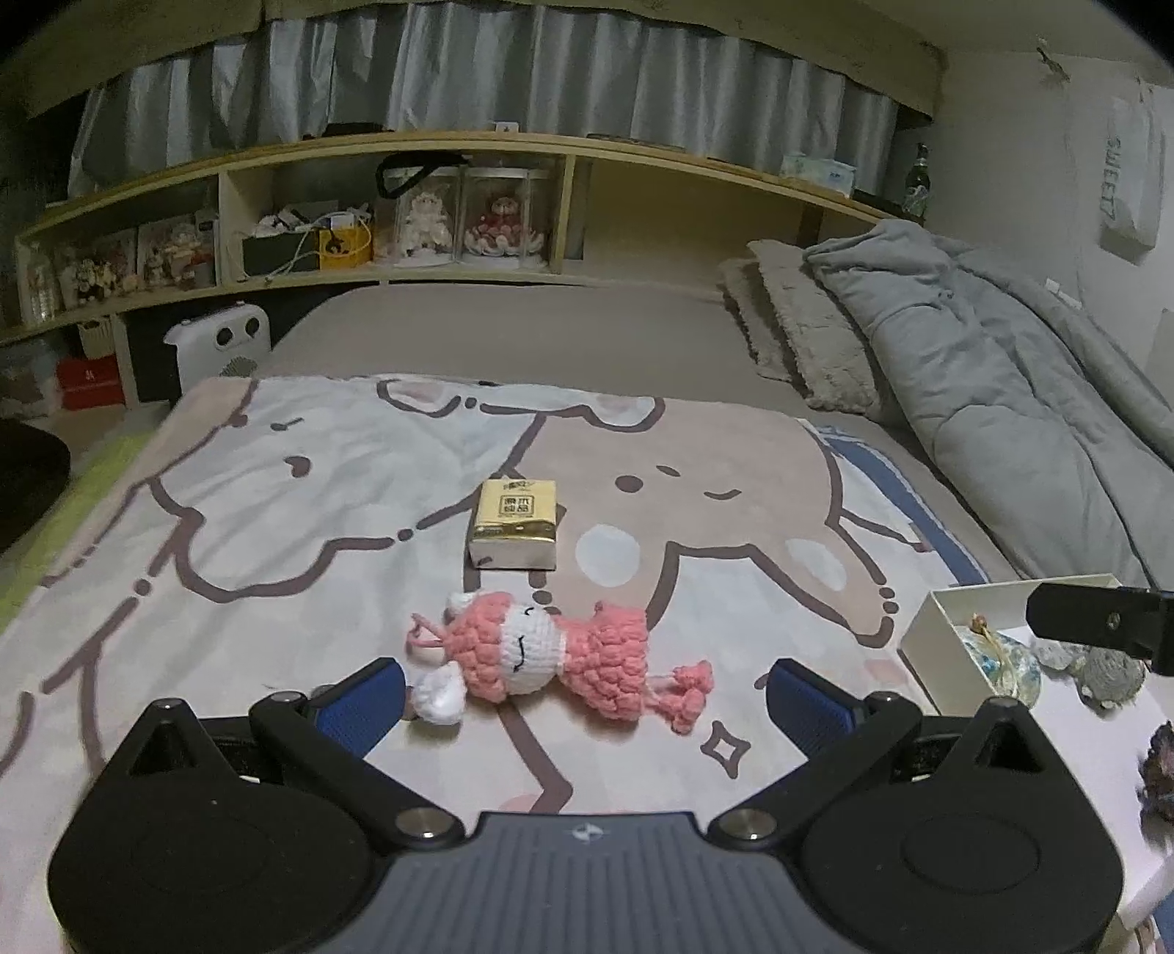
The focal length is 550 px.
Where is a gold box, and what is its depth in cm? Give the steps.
Position in the image: (515, 511)
Endpoints: (474, 523), (554, 525)
Size in the image = sqrt((554 - 474)**2 + (525 - 523)**2) = 80 px
True size ~ 5.2 cm
Depth = focal length * true size / size in the image = 550 * 5.2 / 80 = 35.8 cm
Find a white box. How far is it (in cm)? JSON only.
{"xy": [927, 647], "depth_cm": 30.6}
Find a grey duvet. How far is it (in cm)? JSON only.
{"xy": [1021, 398], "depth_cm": 54.8}
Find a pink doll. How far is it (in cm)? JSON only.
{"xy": [503, 647], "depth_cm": 24.8}
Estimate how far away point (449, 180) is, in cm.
89.7
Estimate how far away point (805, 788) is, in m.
0.07
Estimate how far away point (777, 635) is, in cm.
33.0
